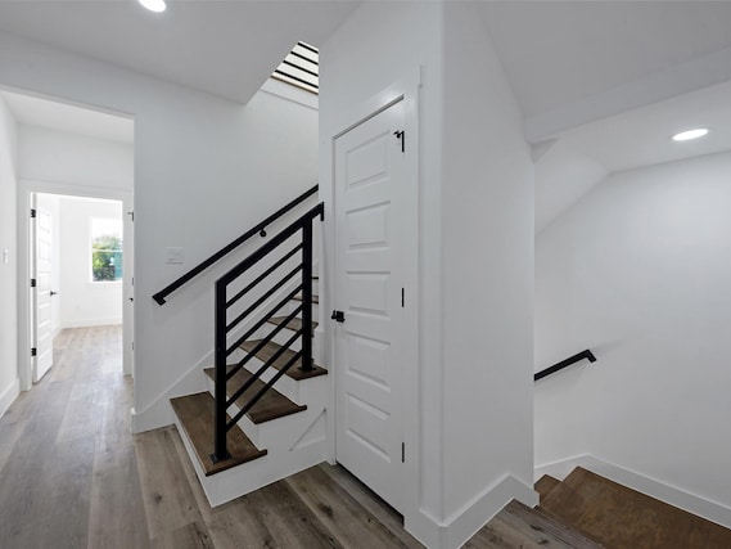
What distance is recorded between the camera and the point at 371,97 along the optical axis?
172 cm

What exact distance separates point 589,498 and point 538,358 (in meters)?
1.03

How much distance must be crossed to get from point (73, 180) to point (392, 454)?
4.11 metres

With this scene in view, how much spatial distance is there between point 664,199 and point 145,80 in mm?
3802

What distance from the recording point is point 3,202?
9.04ft

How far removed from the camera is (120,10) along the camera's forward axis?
1829mm

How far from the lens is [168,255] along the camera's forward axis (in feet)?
8.20

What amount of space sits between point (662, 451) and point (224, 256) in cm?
359

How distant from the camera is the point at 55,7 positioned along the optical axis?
70.1 inches

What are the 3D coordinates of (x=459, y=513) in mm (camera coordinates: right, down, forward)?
(398, 1019, 1438)

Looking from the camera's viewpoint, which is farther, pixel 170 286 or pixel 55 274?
pixel 55 274

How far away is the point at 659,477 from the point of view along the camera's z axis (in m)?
2.45

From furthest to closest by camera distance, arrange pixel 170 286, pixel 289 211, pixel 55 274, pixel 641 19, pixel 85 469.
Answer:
pixel 55 274 → pixel 289 211 → pixel 170 286 → pixel 85 469 → pixel 641 19

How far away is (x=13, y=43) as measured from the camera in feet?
6.44

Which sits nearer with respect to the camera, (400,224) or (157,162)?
(400,224)

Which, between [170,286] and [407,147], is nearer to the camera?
[407,147]

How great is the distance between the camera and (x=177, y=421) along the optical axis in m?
2.24

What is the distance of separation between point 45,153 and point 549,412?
17.7ft

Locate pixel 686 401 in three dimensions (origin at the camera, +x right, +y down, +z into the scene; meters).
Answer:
(2.21, 0.88, 2.36)

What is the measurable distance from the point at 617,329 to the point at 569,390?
63cm

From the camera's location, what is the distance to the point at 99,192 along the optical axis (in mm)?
3553

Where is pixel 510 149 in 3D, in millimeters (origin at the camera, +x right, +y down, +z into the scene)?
(732, -631, 1711)

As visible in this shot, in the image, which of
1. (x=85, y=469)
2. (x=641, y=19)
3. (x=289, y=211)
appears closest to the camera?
(x=641, y=19)
